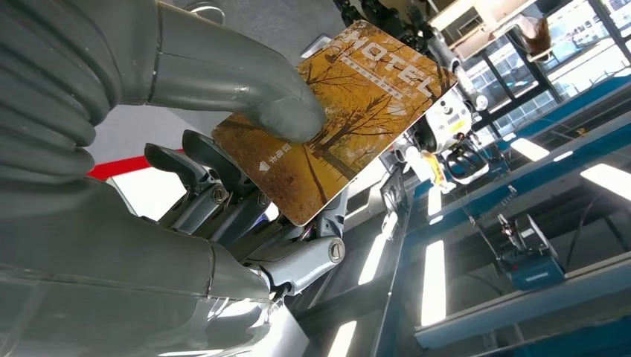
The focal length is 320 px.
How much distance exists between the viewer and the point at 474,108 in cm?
204.5

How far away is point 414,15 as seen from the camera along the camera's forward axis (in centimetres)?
211.4

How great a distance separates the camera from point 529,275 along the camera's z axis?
1.85 m

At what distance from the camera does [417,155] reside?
6.436 ft

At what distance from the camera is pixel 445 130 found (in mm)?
1899

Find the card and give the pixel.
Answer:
[339, 112]

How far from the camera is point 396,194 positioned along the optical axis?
540.2 centimetres

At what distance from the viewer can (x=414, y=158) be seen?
6.440 ft
